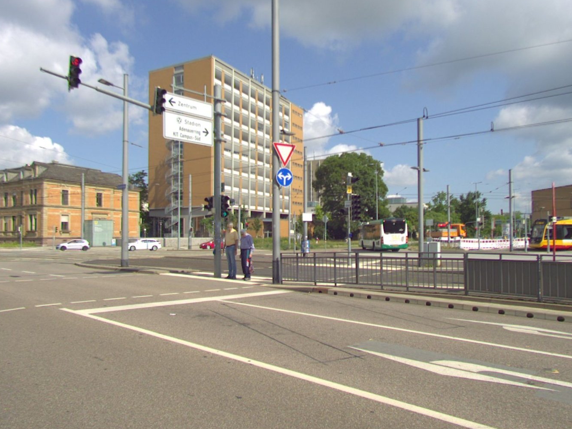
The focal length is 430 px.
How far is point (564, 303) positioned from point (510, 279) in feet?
3.36

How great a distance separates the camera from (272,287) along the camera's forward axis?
12938 millimetres

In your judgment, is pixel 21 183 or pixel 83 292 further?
pixel 21 183

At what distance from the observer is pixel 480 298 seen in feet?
30.4

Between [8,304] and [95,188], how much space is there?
2894 inches

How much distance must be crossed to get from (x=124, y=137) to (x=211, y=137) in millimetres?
7173

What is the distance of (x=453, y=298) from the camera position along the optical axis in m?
9.67

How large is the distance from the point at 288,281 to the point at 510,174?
30467 millimetres

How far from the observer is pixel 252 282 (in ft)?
47.9

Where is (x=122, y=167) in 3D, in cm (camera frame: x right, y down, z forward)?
(-787, -217, 2040)

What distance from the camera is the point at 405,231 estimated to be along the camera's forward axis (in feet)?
132

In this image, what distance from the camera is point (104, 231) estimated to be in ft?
223

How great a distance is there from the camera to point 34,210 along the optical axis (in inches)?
2739

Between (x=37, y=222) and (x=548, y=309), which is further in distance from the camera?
(x=37, y=222)

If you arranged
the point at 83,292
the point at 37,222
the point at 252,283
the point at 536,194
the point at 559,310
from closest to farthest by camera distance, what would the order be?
the point at 559,310 → the point at 83,292 → the point at 252,283 → the point at 536,194 → the point at 37,222

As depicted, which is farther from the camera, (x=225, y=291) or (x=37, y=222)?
(x=37, y=222)

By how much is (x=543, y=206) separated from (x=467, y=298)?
5819 cm

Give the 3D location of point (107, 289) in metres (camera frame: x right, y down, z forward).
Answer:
(-4.87, 2.00, 11.56)

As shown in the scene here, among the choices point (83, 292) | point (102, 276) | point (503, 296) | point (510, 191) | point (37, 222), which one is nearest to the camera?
point (503, 296)

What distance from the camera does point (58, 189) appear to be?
7095 cm

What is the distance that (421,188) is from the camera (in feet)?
70.4

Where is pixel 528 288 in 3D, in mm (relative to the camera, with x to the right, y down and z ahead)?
(4968, 1488, 8854)

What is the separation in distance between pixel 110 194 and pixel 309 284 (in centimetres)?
7394
